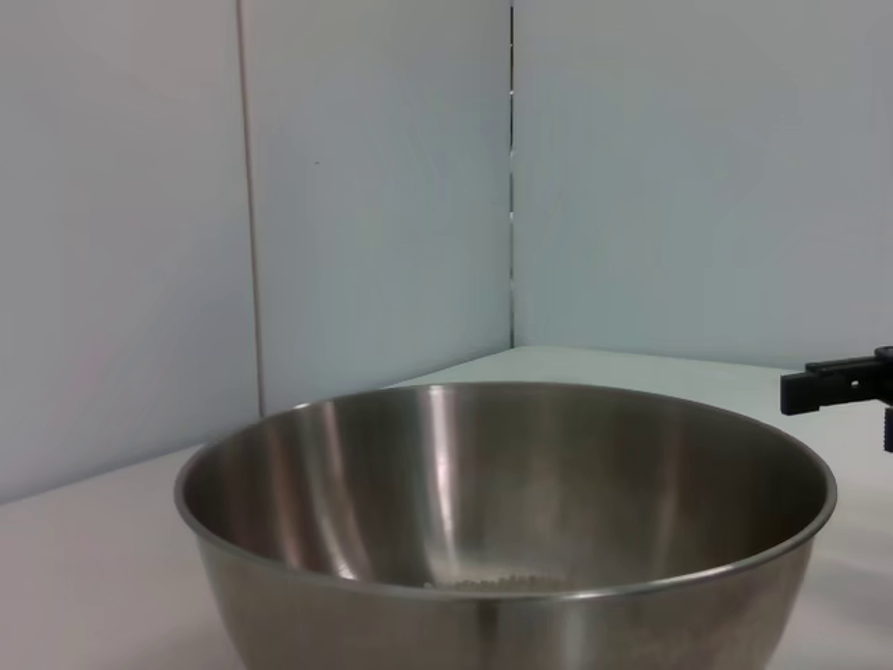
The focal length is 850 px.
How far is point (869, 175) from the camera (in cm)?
75.9
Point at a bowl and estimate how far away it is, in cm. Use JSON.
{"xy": [451, 526], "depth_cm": 39.1}
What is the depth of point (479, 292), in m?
0.935
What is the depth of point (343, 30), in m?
0.720
